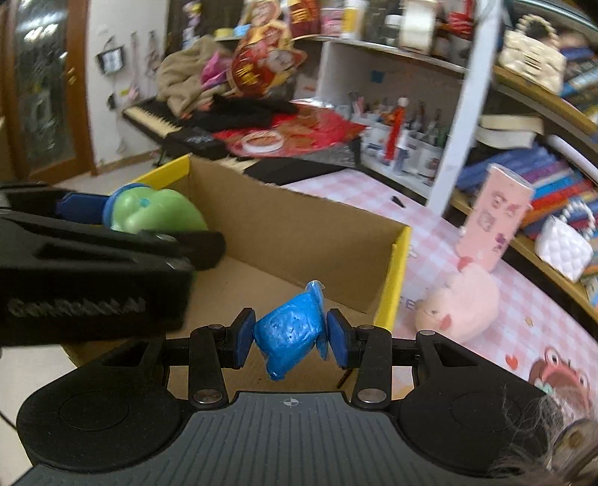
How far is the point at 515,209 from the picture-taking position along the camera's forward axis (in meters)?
0.307

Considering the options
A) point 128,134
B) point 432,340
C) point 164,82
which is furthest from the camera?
point 128,134

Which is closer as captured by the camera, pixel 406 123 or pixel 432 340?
pixel 432 340

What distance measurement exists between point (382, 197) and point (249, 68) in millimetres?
517

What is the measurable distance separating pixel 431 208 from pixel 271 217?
1.286ft

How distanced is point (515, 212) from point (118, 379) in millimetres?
461

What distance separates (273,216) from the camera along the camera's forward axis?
0.278 metres

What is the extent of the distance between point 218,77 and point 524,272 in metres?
1.053

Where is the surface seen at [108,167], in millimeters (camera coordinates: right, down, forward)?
(-1592, -718, 2005)

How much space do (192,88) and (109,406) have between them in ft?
3.226

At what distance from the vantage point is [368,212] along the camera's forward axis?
23.6 cm

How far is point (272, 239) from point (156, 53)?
7.809 feet

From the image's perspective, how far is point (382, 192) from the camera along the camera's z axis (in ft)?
1.791

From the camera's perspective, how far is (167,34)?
5.344 ft

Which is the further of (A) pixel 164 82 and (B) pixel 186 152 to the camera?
(A) pixel 164 82

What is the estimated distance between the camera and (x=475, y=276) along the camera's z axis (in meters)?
0.251

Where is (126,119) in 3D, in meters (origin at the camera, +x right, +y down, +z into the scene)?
(-0.649, -0.519, 0.891)

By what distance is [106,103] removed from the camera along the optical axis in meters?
1.680

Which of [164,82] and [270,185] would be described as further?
[164,82]

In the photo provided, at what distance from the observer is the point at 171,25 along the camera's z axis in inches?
61.33

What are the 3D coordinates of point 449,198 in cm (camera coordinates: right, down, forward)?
(31.6, -10.0, 48.3)

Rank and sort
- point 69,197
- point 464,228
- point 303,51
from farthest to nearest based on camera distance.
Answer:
1. point 303,51
2. point 464,228
3. point 69,197

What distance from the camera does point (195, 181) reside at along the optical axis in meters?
0.291
